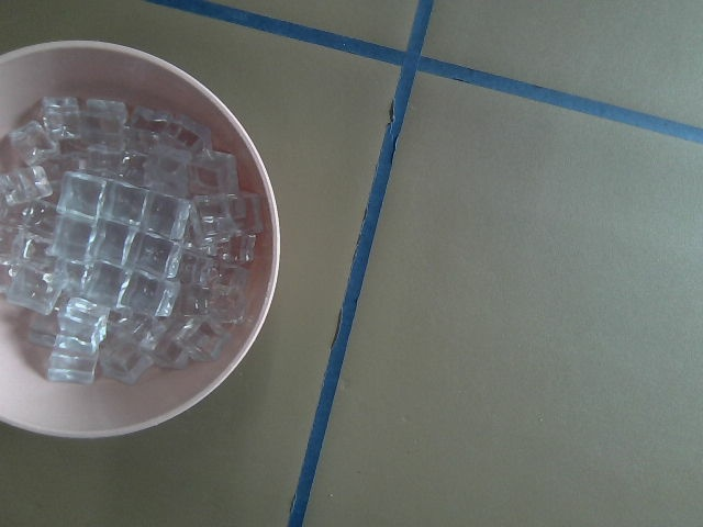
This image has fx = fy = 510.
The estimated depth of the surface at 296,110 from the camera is 0.348m.
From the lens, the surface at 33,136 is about 0.297m away.
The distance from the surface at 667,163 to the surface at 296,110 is 0.260m.
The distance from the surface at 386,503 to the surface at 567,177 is 0.262m.
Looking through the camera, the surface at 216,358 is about 0.295m away.
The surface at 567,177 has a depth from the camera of 0.352m.
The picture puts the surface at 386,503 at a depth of 0.360m.
